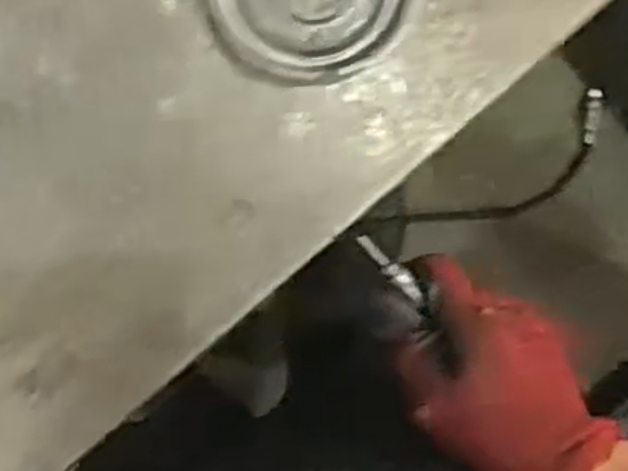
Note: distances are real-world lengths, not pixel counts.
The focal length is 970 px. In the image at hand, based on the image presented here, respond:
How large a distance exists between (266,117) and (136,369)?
0.493 feet

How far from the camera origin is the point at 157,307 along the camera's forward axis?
50.7 centimetres

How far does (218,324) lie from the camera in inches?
19.96

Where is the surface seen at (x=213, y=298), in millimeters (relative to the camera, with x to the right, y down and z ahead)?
(-54, 33, 505)

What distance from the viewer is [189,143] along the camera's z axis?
1.635 feet

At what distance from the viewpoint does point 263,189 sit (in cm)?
50.1

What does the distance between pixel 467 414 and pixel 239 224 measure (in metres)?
0.148

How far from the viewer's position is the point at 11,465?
49.7 centimetres

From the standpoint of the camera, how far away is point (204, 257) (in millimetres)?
505

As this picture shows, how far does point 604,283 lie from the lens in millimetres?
1355

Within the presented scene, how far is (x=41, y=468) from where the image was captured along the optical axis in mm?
501

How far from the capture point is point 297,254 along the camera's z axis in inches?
19.89

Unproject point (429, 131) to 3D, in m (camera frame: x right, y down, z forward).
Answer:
(0.059, -0.055, 0.518)

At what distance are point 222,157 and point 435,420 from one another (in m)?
0.169

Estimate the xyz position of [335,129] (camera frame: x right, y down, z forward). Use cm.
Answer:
(0.9, -5.5, 50.2)
